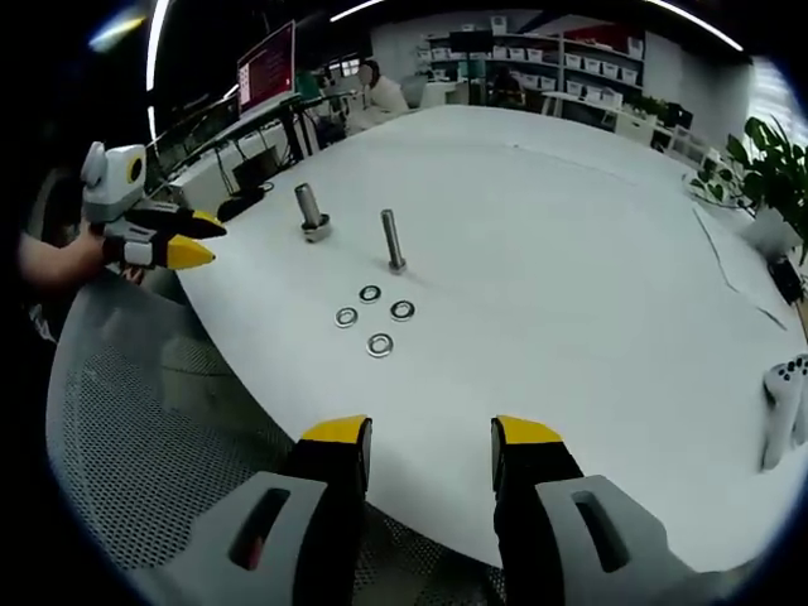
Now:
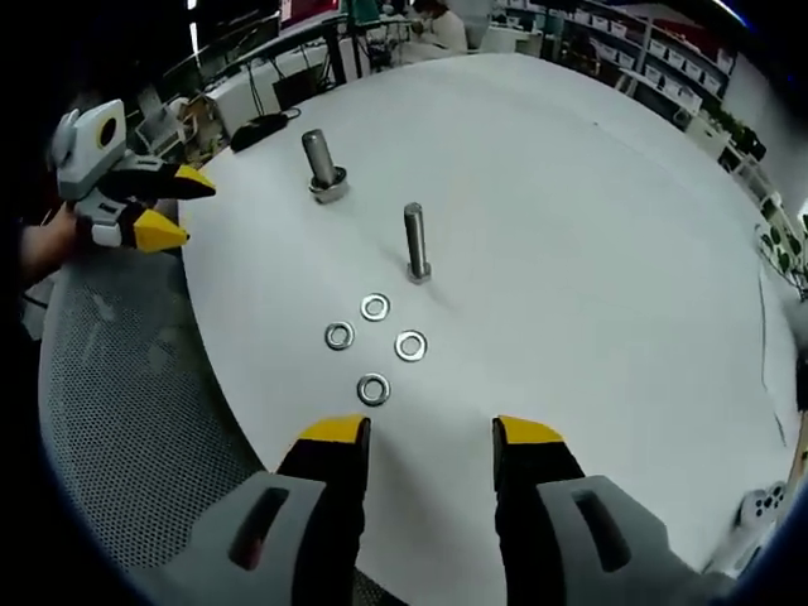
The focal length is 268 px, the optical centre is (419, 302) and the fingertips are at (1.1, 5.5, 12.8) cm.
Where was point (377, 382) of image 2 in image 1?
[381, 340]
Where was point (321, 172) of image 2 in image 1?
[310, 215]
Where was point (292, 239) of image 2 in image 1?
[293, 268]
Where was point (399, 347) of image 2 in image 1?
[393, 314]
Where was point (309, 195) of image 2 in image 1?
[301, 237]
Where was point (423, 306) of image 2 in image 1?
[407, 287]
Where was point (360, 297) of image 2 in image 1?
[356, 289]
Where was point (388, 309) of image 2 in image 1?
[379, 294]
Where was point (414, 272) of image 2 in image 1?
[394, 265]
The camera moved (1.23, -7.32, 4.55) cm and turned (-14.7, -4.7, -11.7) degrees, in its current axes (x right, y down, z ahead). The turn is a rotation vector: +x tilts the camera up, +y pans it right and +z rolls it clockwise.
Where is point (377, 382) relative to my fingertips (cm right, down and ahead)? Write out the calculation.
Same point in image 1: (381, 340)
Lens distortion: small
With the camera's turn undone = (381, 340) rotated by (14.7, 4.7, 11.7) degrees = (403, 265)
Shift in y = 265 − 382 = -117 px
Pixels from centre = 265 − 302 = -37 px
Depth = (focal length × move down − pixels from centre × move ahead) / shift = (268 × (-7.32) − (-37) × 4.55) / (-117) = (-1961.76 − (-168.35)) / (-117) = -1793.41 / (-117) = 15.3 cm
Right of the camera ≈ -2.5 cm
Down from the camera ≈ 4.8 cm
From the fingertips = (right, down, depth) − fingertips = (-2.5, 4.8, 15.3) − (1.1, 5.5, 12.8) = (-3.6, -0.7, 2.5) cm
Between the fingers? no
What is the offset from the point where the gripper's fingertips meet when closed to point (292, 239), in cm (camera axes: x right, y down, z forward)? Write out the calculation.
Same point in image 1: (293, 268)
Lens distortion: small
With the camera's turn undone = (293, 268) rotated by (14.7, 4.7, 11.7) degrees = (327, 172)
Shift in y = 172 − 239 = -67 px
Pixels from centre = 172 − 302 = -130 px
Depth = (focal length × move down − pixels from centre × move ahead) / shift = (268 × (-7.32) − (-130) × 4.55) / (-67) = (-1961.76 − (-591.5)) / (-67) = -1370.26 / (-67) = 20.5 cm
Right of the camera ≈ -10.9 cm
Down from the camera ≈ -5.4 cm
From the fingertips = (right, down, depth) − fingertips = (-10.9, -5.4, 20.5) − (1.1, 5.5, 12.8) = (-12.0, -10.9, 7.7) cm
Between the fingers? no
